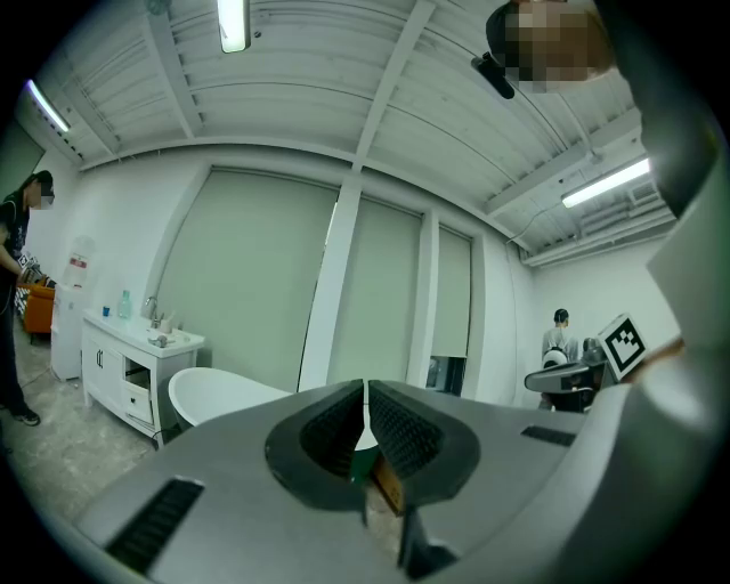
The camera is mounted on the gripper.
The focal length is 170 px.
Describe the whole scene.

This is a wide, fisheye view of a bright room with white walls, a white beamed ceiling and long ceiling lights. A white sink cabinet is on the left near a water dispenser, and tall covered windows run along the back wall. A few people are around the room, and a grey gripper with dark jaws fills the bottom of the view.

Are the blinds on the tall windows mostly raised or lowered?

They are mostly lowered, covering nearly all of the glass.

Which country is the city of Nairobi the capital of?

Nairobi is the capital of Kenya.

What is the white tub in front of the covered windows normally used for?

It is normally used for bathing.

Now determine: the tub at pixel (222, 395) or the spot at pixel (367, 212), which is farther from the camera?

spot at pixel (367, 212)

Can you see whether the spot at pixel (416, 313) or the spot at pixel (441, 260) is farther from the camera?

spot at pixel (441, 260)

Is the spot at pixel (379, 178) set back farther from the camera than the spot at pixel (285, 274)? Yes or no?

yes

Estimate the camera's range to the spot at pixel (470, 175). Use feet. Digits only.

5.0

